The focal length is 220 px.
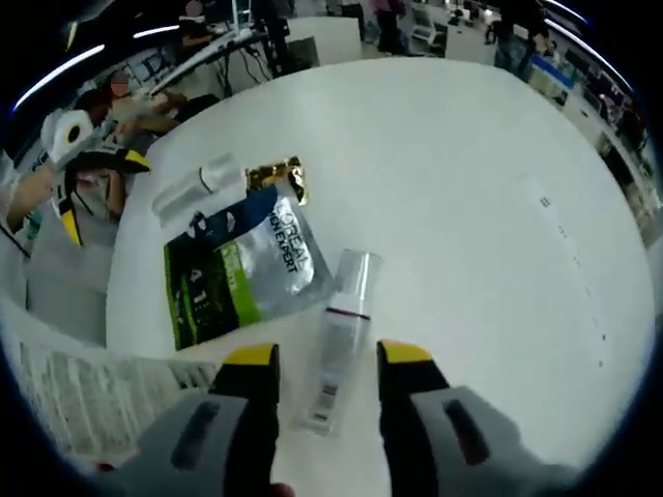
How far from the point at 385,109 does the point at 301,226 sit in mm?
210

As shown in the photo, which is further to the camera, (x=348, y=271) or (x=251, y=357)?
(x=348, y=271)

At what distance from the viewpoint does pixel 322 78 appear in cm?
32.7

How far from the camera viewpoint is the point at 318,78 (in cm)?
32.9

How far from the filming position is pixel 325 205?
188 millimetres

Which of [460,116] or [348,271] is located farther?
[460,116]

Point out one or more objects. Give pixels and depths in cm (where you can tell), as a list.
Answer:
- white table [467,185]: 17.8 cm
- small clear bottle [335,346]

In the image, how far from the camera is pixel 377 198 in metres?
0.18

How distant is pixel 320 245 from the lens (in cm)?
17.2

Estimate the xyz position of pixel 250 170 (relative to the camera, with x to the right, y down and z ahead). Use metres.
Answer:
(-0.089, -0.087, 0.223)

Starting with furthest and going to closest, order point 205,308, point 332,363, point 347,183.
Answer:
1. point 347,183
2. point 205,308
3. point 332,363

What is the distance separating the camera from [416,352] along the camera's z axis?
90mm

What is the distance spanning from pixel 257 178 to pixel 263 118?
0.471ft

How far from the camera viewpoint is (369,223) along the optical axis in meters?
0.17

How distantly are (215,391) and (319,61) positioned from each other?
202.7 cm

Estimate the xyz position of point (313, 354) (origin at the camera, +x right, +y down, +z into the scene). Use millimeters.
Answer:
(-11, 74, 137)

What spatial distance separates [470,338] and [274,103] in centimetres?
40.8

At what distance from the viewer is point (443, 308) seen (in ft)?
0.45
